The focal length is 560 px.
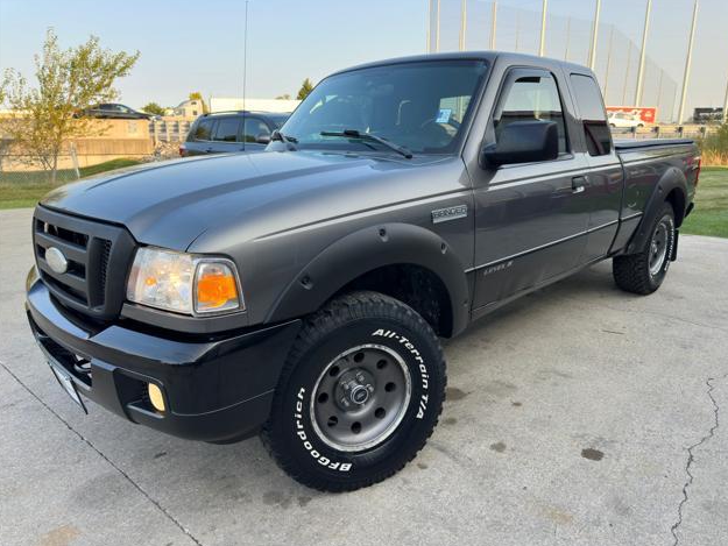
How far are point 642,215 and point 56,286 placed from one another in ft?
13.9

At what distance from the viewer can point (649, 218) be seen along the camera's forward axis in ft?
15.2

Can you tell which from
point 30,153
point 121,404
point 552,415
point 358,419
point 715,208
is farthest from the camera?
point 30,153

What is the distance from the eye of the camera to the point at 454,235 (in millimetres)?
2719

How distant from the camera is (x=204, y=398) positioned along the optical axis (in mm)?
1904

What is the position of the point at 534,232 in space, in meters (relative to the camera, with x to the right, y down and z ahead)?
(0.99, -0.24, 3.28)

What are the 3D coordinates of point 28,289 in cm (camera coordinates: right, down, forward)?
(-165, 8, 277)

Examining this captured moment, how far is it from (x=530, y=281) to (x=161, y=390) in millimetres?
2322

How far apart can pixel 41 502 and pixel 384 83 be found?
2.77m

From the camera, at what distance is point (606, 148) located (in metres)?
4.07

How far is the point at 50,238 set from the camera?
8.08ft

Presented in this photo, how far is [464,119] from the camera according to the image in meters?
2.95

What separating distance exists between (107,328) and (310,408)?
2.65 ft

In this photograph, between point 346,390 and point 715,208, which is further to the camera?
point 715,208

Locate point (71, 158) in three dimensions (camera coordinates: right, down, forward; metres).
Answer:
(-9.99, -3.90, 19.26)

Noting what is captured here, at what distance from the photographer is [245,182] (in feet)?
7.67

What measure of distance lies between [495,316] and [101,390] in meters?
3.24

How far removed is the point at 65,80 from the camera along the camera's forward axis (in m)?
18.4

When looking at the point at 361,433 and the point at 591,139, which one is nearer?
the point at 361,433

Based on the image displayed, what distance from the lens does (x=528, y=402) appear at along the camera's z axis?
10.3ft

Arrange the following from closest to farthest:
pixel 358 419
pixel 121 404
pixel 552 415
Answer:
pixel 121 404 → pixel 358 419 → pixel 552 415

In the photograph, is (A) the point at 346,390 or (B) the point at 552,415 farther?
(B) the point at 552,415

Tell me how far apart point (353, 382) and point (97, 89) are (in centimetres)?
1982
